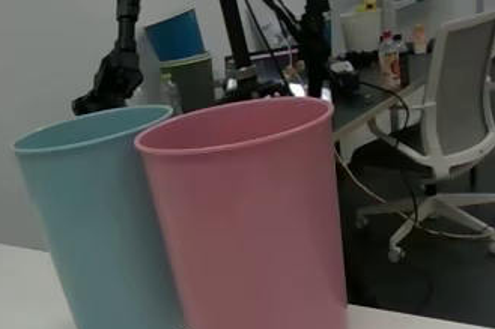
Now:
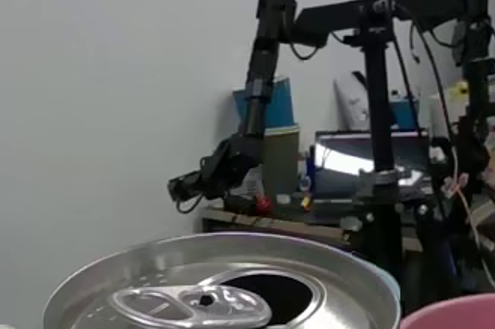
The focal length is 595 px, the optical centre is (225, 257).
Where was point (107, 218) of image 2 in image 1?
hidden
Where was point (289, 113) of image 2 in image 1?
[199, 42]
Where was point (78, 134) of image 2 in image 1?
[1, 80]
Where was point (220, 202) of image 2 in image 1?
hidden
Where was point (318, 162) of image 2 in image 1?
[229, 85]
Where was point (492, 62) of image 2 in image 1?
out of view
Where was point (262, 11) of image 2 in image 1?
out of view
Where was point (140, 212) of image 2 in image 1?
hidden
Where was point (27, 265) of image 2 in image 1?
out of view
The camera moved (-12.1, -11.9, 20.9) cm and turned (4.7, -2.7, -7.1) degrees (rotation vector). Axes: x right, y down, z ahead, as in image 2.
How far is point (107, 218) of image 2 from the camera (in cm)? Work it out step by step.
Same point in image 1: hidden, so can't triangulate
Estimated depth: about 169.0 cm
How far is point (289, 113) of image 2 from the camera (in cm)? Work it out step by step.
Same point in image 1: (199, 42)
Lens distortion: small
Without the rotation = (199, 42) rotated by (-4.7, 2.7, 7.1) degrees = (250, 96)
Parallax in x = 250 - 289 = -39 px
Pixels from centre = 250 - 225 = 25 px
Depth = (focal length * move right - pixels from centre * move ahead) / parallax = (595 * (-12.1) - 25 * 20.9) / (-39) = (-7199.5 - 522.5) / (-39) = -7722 / (-39) = 198.0 cm
